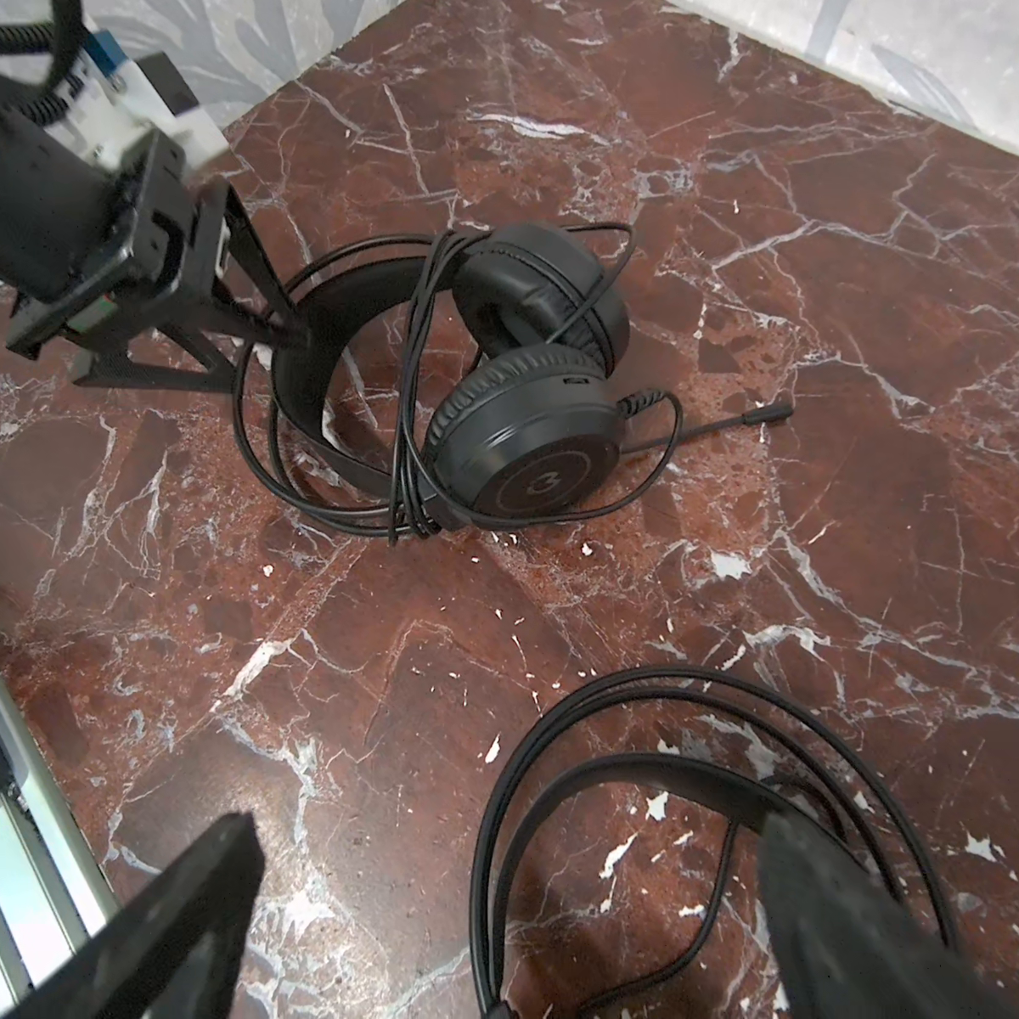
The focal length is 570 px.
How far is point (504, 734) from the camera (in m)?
0.30
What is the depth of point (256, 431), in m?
0.39
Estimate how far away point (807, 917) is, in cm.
7.9
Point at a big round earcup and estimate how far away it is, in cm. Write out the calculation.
Pixel: (525, 433)
Edge pixels: (452, 493), (603, 376)
Size in the image = √((603 − 452)² + (493 − 376)²) = 191 px
True size ≈ 8.9 cm
Distance = focal length × true size / size in the image = 570 × 8.9 / 191 = 26.6 cm
